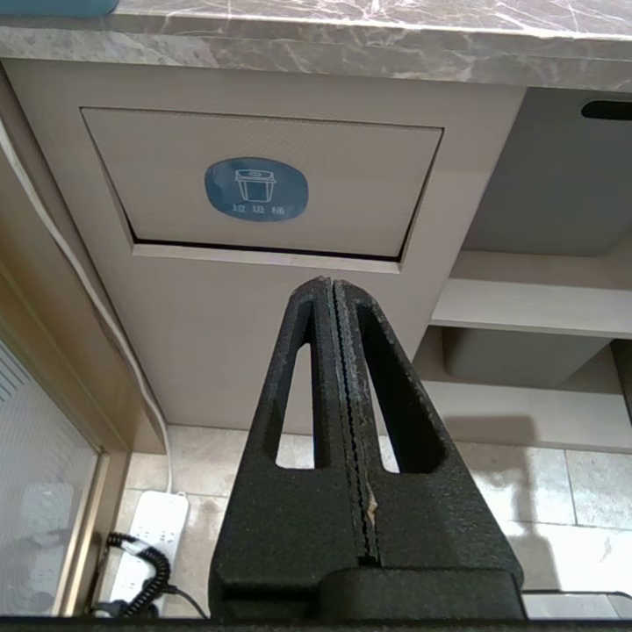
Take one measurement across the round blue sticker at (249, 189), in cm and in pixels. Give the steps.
True size ~ 9.9 cm
Endpoints: (205, 189), (307, 189)
Size in pixels = 307 - 205 = 102 px
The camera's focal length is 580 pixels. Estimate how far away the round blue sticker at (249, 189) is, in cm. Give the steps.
Distance = focal length * true size / size in pixels = 580 * 9.9 / 102 = 56.3 cm
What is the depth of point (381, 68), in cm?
38.6
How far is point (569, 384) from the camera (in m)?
1.142
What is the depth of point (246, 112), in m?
0.470
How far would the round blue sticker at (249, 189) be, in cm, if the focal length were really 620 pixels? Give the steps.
Distance = focal length * true size / size in pixels = 620 * 9.9 / 102 = 60.2 cm
